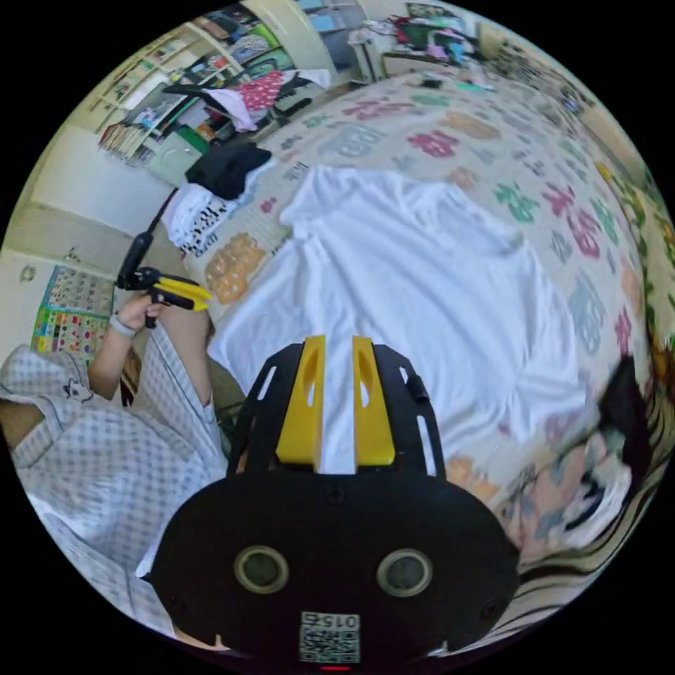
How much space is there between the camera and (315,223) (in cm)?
36.7

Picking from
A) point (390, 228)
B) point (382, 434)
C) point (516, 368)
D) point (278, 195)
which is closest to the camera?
point (382, 434)

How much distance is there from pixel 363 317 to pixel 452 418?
0.22m

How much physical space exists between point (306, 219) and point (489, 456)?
57.8cm

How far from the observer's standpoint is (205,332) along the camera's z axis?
480 millimetres

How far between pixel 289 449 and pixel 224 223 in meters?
0.65

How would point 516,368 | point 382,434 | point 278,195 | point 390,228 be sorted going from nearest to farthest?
point 382,434 < point 516,368 < point 390,228 < point 278,195

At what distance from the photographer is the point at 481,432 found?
0.26 meters

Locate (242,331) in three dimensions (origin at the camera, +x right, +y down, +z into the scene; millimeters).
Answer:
(-209, -25, 398)

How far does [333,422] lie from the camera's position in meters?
0.33

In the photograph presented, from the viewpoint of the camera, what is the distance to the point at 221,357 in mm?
420

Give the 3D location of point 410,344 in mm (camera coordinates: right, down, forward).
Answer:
(112, 2, 298)

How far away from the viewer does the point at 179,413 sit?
1.130 feet

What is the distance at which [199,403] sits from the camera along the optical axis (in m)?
0.40

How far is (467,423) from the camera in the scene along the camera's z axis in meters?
0.26

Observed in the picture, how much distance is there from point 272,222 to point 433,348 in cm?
44.1

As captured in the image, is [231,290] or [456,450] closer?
[456,450]

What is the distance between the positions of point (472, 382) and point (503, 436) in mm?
120

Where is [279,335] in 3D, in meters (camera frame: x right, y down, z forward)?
(-0.115, -0.015, 0.369)

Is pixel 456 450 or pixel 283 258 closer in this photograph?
pixel 456 450

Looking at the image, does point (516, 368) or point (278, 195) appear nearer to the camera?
point (516, 368)

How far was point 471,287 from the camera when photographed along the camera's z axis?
0.893 feet

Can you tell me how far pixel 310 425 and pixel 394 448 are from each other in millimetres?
31
